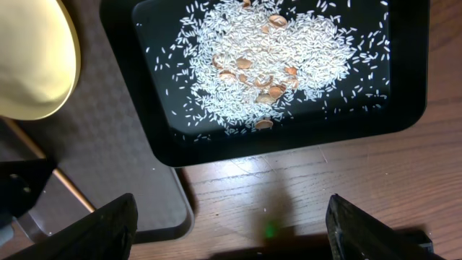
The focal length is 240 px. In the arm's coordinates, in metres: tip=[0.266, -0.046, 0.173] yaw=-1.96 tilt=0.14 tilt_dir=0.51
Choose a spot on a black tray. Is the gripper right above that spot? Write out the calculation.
Black tray: at (310, 130)
Spot straight below the gripper: (247, 106)
Error right in the picture ≈ 0.071 m
Error up in the picture ≈ -0.024 m
Picture right, in the arm's axes = (cos(yaw), sin(yaw)) = (cos(-1.96), sin(-1.96)) = (-0.379, -0.925)
Picture up, in the arm's axes = (-sin(yaw), cos(yaw)) = (0.925, -0.379)
Move = error right · picture right + error up · picture up = 0.071 · (-0.379, -0.925) + (-0.024) · (0.925, -0.379) = (-0.049, -0.057) m
New position = tip + move = (0.266, -0.046) + (-0.049, -0.057) = (0.217, -0.103) m
Length of the move = √((-0.049)² + (-0.057)²) = 0.075 m
Lined up (within 0.02 m)? 0.075 ≥ 0.02, so no
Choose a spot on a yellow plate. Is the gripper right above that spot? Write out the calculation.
Yellow plate: at (39, 40)
Spot straight below the gripper: (247, 106)
Error right in the picture ≈ -0.245 m
Error up in the picture ≈ 0.070 m
Picture right, in the arm's axes = (cos(yaw), sin(yaw)) = (cos(-1.96), sin(-1.96)) = (-0.379, -0.925)
Picture up, in the arm's axes = (-sin(yaw), cos(yaw)) = (0.925, -0.379)
Move = error right · picture right + error up · picture up = -0.245 · (-0.379, -0.925) + 0.070 · (0.925, -0.379) = (0.158, 0.200) m
New position = tip + move = (0.266, -0.046) + (0.158, 0.200) = (0.424, 0.154) m
Length of the move = √(0.158² + 0.200²) = 0.255 m
Lined up (within 0.02 m)? 0.255 ≥ 0.02, so no
